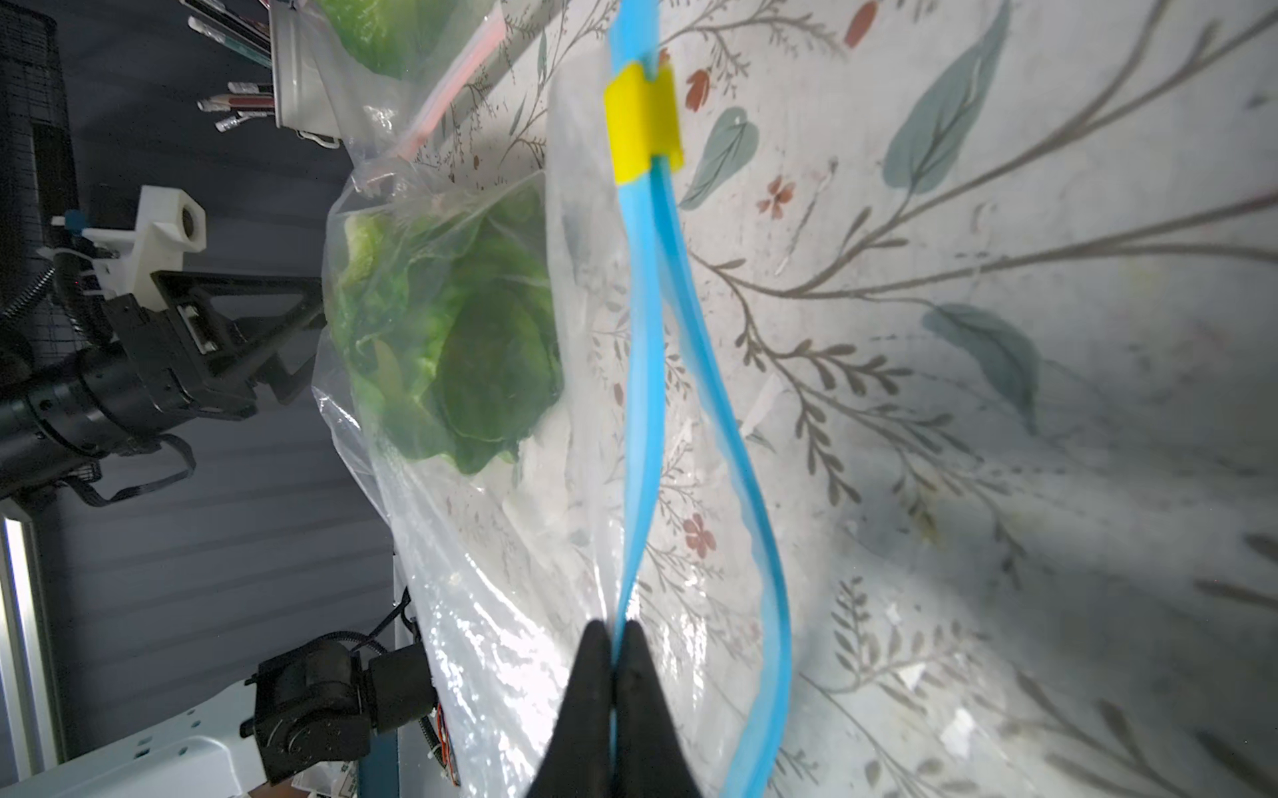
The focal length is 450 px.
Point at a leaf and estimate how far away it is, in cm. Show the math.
Pixel: (934, 131)
Endpoints: (933, 83), (979, 112)
Span in pixels = sqrt((979 - 933)**2 + (112 - 83)**2) = 54 px
Actual span ~ 1.1 cm
Distance = focal length * actual span / span in pixels = 450 * 1.1 / 54 = 9.2 cm
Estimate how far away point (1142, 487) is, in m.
0.071
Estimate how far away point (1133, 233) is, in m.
0.071
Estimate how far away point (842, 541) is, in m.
0.112
